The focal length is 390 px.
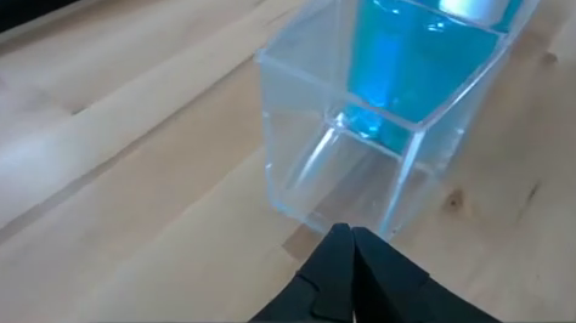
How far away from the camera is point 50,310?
182 mm

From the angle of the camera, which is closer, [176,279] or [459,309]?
[459,309]

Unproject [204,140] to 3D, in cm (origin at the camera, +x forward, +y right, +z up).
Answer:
(26.5, -5.4, 1.4)

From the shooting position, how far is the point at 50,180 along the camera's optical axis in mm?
233

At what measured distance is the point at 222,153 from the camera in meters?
0.257

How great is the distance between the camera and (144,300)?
7.39 inches

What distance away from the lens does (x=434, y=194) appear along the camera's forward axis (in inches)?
9.58

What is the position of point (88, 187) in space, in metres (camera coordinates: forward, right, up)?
(0.231, -0.114, -0.015)

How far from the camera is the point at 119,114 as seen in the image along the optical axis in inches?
10.83

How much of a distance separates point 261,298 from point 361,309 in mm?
114

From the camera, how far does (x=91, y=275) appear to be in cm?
19.5

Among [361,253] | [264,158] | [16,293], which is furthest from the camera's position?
[264,158]

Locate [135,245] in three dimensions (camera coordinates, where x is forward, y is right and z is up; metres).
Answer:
(0.208, -0.079, -0.044)

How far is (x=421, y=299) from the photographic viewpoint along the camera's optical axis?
0.064 meters

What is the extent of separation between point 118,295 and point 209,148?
0.105m

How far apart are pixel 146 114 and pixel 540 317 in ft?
0.875

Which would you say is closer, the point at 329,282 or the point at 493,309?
the point at 329,282

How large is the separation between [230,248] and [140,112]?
5.01 inches

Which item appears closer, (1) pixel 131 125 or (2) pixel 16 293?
(2) pixel 16 293

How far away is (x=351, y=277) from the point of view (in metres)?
0.076

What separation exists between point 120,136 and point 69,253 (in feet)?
0.279

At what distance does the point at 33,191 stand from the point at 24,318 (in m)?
0.076

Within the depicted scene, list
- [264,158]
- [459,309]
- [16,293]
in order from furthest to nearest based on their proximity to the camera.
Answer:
1. [264,158]
2. [16,293]
3. [459,309]
